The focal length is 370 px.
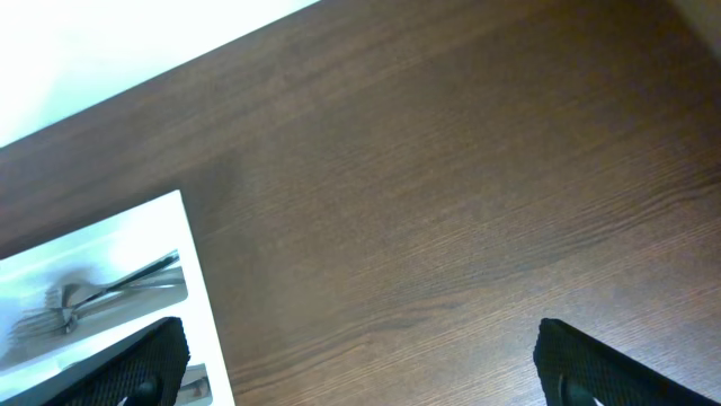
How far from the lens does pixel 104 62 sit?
443 mm

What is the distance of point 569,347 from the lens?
80 millimetres

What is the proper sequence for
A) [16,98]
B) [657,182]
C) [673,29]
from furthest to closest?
[16,98], [673,29], [657,182]

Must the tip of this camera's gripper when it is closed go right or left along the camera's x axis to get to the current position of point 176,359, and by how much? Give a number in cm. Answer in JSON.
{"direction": "left", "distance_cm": 4.5}

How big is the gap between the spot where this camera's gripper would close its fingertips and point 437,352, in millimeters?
308

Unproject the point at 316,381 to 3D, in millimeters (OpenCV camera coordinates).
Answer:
(-42, 186, 375)

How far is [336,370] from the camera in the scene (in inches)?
14.78

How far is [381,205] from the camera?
16.16 inches

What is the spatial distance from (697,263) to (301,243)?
0.402 metres

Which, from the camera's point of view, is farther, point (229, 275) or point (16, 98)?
point (16, 98)

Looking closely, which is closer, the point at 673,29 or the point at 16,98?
the point at 673,29

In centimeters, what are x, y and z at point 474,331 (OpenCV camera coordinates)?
(11.9, 13.0, 36.7)

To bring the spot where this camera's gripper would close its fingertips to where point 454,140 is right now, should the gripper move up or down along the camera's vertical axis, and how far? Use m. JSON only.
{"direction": "up", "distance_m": 0.105}

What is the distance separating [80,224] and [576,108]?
610 millimetres

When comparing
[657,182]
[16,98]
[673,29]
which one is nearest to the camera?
[657,182]

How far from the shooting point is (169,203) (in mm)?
385

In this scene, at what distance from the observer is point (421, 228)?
1.308ft

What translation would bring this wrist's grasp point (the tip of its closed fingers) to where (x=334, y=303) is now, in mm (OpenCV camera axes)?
(-25, 75, 297)

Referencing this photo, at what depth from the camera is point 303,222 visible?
0.417 meters

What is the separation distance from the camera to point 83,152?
1.570ft

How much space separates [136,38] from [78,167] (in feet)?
0.611

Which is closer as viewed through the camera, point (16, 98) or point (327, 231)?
point (327, 231)

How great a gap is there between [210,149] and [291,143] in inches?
4.12

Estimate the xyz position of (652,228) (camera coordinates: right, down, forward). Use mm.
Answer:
(301, 27, 368)

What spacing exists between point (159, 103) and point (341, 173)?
26.9 centimetres

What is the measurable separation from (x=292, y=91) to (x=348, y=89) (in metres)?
0.072

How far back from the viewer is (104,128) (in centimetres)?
48.4
